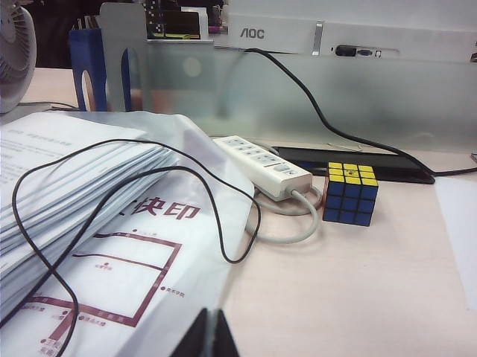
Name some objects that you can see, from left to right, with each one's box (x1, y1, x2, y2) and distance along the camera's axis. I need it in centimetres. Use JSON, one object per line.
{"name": "white fan", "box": [0, 0, 37, 113], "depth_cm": 62.7}
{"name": "stack of paper", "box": [0, 113, 176, 318], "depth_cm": 30.2}
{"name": "white plastic bag", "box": [1, 112, 253, 357], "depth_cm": 28.9}
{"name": "white power strip", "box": [214, 135, 312, 202], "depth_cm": 44.3}
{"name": "black flat bar", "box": [274, 147, 435, 184], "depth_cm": 55.6}
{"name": "rubik's cube", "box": [323, 162, 378, 226], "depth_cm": 40.6}
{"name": "white paper sheet", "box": [435, 178, 477, 309], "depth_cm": 50.0}

